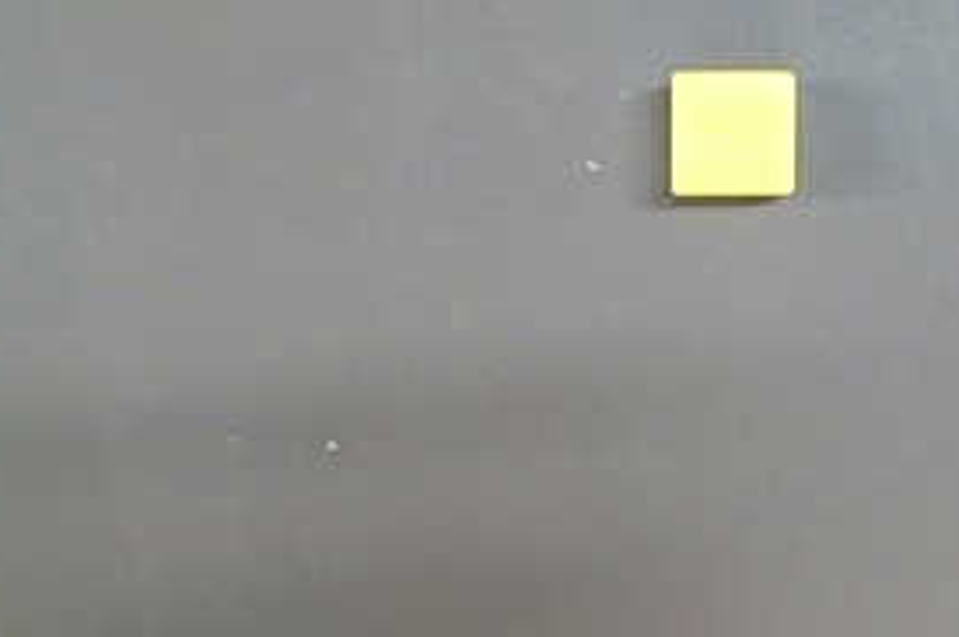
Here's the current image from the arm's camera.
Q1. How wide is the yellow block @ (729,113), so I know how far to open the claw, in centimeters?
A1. about 5.0 cm

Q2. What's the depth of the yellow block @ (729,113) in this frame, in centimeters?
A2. about 55.0 cm

